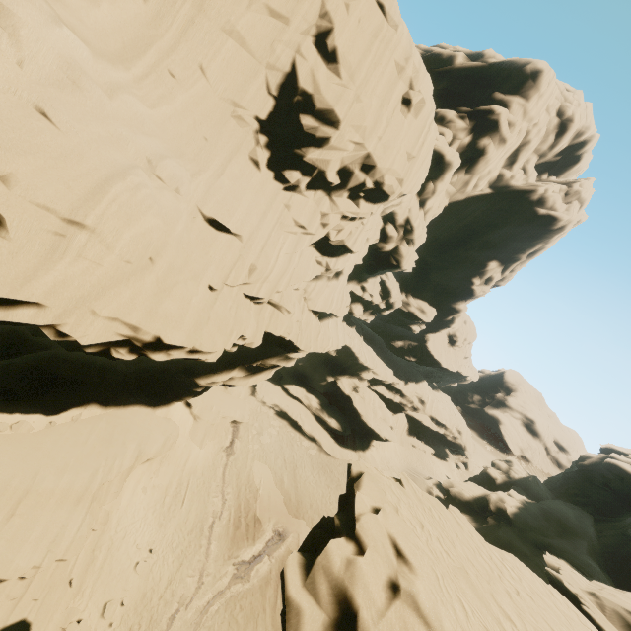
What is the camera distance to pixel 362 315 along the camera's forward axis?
39.4 m

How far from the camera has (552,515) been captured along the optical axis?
3052 centimetres

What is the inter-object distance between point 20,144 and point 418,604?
1133 centimetres

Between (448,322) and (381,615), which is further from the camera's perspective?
(448,322)

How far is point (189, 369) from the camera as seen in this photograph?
21.1 meters

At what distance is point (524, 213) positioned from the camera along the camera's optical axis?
36.3 meters

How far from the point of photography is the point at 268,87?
44.8 feet

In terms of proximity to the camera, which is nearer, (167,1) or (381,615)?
(381,615)

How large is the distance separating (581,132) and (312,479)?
47.3 meters

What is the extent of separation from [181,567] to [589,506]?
39.9 metres

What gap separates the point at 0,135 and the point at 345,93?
13.7 m

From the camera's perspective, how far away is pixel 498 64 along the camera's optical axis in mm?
30078

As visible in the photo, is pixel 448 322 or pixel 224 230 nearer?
pixel 224 230

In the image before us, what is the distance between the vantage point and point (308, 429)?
1387 inches

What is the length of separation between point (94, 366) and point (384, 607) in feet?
67.1

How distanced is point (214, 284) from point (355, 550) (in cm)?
895

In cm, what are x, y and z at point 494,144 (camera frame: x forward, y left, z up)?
(3022, -1714, 1638)

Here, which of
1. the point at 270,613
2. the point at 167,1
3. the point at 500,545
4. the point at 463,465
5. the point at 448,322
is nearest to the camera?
the point at 167,1

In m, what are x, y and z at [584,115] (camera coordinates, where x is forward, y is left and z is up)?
(34.31, -29.22, 21.71)

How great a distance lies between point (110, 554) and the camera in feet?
60.4

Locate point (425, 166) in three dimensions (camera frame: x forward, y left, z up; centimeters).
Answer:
(1975, -688, 935)

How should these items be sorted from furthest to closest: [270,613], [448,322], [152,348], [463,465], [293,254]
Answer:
[463,465], [448,322], [270,613], [293,254], [152,348]

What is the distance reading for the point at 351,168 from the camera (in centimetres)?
1581
